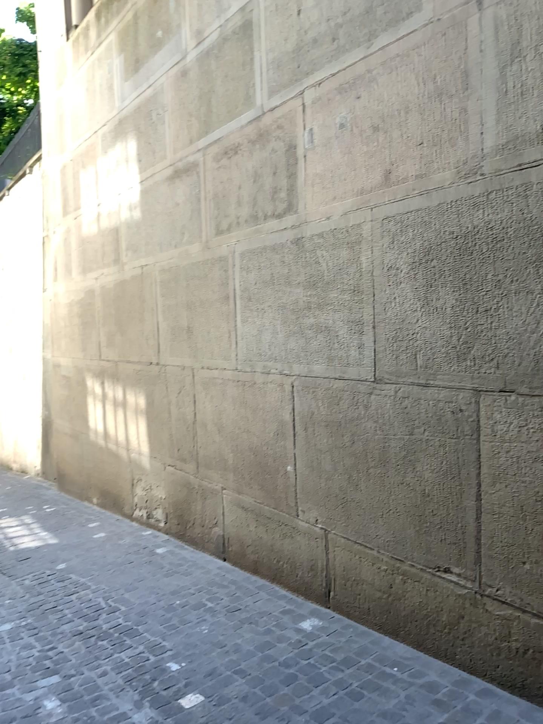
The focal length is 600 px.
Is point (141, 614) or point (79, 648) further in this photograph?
point (141, 614)

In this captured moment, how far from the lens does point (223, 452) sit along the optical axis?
14.7 ft

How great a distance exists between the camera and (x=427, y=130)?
276 centimetres

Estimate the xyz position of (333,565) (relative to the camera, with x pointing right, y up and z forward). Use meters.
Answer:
(0.35, -1.19, 3.51)

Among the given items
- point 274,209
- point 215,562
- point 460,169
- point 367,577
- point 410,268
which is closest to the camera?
point 460,169

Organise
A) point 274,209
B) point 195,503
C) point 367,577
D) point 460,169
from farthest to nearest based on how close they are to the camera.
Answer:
point 195,503 > point 274,209 > point 367,577 > point 460,169

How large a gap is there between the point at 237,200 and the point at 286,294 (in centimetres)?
86

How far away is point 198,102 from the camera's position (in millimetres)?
4551

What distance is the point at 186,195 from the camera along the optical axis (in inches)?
188

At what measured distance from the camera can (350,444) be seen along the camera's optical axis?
10.9 ft

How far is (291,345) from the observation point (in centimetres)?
371

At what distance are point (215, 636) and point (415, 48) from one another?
320cm

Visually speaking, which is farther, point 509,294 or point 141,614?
point 141,614

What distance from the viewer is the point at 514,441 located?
2.49 m

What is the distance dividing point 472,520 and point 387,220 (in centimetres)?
147

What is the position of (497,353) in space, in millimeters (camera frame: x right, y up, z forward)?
(941, 27, 2523)

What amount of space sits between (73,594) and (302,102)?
3600 millimetres

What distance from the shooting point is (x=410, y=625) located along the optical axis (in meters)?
3.03

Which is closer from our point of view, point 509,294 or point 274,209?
point 509,294

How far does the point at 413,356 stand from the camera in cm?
292

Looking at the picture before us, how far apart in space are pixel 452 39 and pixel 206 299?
2505 mm

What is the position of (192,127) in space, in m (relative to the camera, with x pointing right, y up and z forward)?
(-0.62, 1.79, 4.64)

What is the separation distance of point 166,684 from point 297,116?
3.15 m
